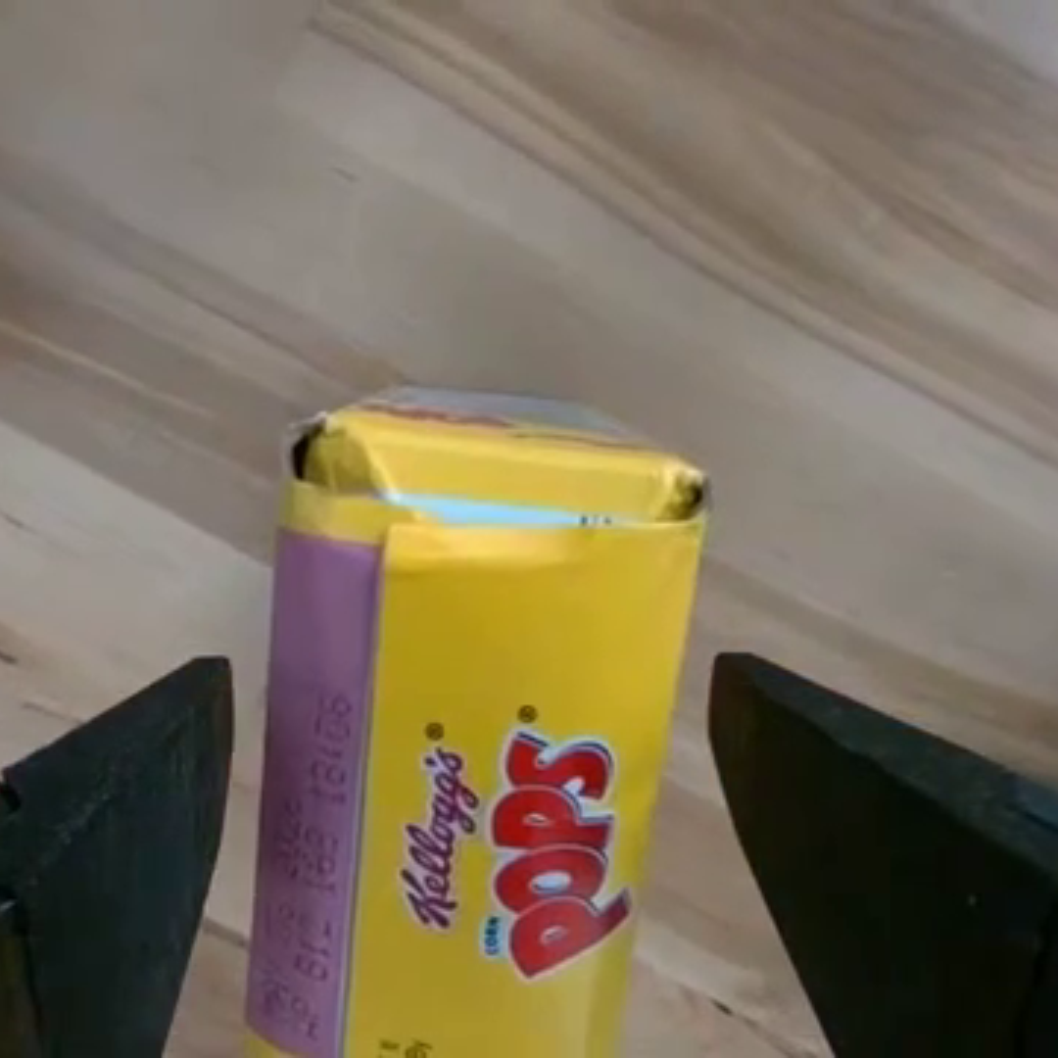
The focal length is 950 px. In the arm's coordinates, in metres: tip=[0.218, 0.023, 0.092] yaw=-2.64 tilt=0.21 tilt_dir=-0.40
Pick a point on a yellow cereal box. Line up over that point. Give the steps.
Yellow cereal box: at (495, 530)
Where the gripper would land: (483, 694)
Error right in the image ~ 0.001 m
Error up in the image ~ 0.023 m
Image right, in the arm's axes = (cos(yaw), sin(yaw)) = (cos(-2.64), sin(-2.64)) = (-0.877, -0.481)
Image up, in the arm's axes = (-sin(yaw), cos(yaw)) = (0.481, -0.877)
Move = error right * image right + error up * image up = 0.001 * (-0.877, -0.481) + 0.023 * (0.481, -0.877) = (0.010, -0.021) m
Target = tip + move = (0.218, 0.023) + (0.010, -0.021) = (0.228, 0.002) m
Distance to move = sqrt(0.010**2 + (-0.021)**2) = 0.023 m
Lined up before moving (within 0.02 m)? 0.023 >= 0.02, so no
